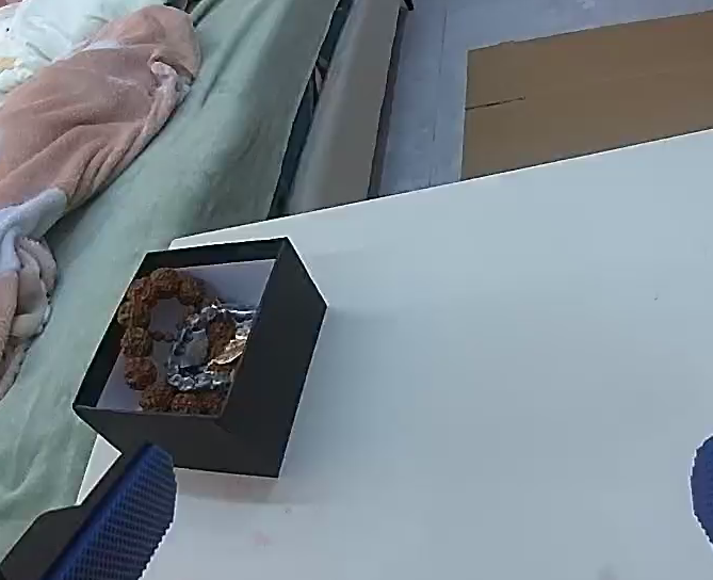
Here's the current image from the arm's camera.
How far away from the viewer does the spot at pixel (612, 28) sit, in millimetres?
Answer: 1276 mm
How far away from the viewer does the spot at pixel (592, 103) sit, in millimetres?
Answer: 1126 mm
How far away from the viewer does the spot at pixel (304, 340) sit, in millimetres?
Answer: 363 mm
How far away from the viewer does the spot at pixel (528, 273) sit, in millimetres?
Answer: 351 mm
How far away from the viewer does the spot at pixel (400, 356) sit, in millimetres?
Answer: 349 mm
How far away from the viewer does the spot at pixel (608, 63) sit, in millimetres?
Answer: 1192 mm
